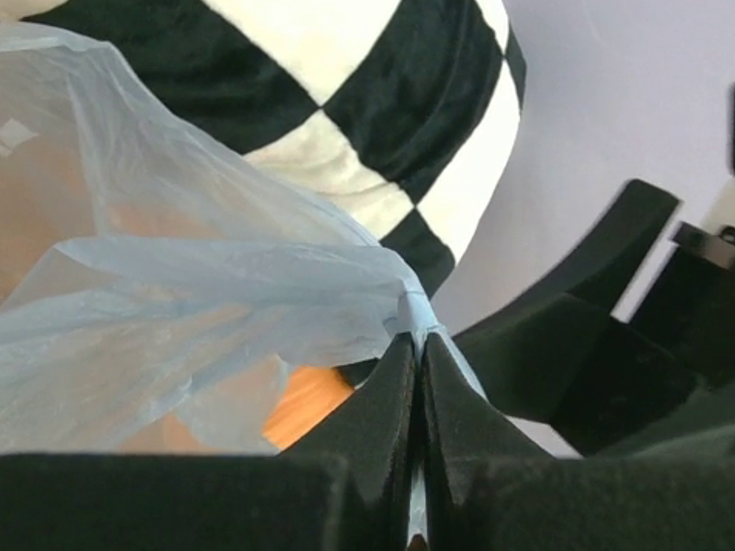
- What is the depth value of the spot at pixel (333, 166), in inches? Tell me briefly.
- The depth is 18.6 inches.
- What is the depth value of the spot at pixel (460, 172), in inches? Tell me briefly.
- The depth is 21.7 inches.
- What is the depth value of the spot at pixel (489, 13), in inches? Tell me briefly.
- The depth is 21.0 inches.
- What is the depth value of the spot at pixel (396, 183), in inches? Tell me briefly.
- The depth is 19.8 inches.
- What is the depth value of the spot at pixel (672, 333), in inches? Tell me briefly.
- The depth is 8.5 inches.
- What is the depth value of the spot at pixel (152, 22), in inches? Tell me briefly.
- The depth is 14.4 inches.
- I want to know how far the spot at pixel (706, 146) is from the camera. Use inches. Tell me briefly.
- 24.7 inches or so.
